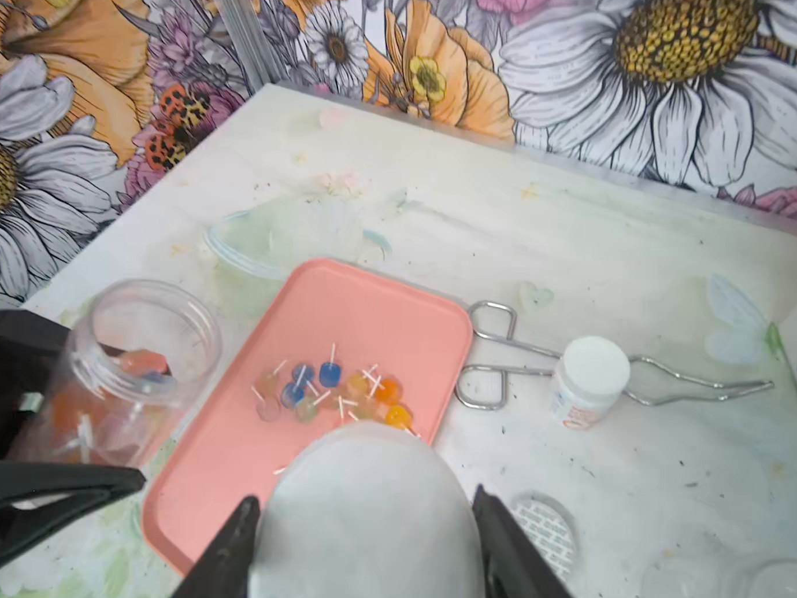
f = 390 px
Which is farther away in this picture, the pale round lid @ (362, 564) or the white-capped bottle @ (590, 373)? white-capped bottle
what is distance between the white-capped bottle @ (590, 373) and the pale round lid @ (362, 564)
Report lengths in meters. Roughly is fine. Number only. 0.24
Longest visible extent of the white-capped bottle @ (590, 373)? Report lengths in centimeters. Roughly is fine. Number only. 7
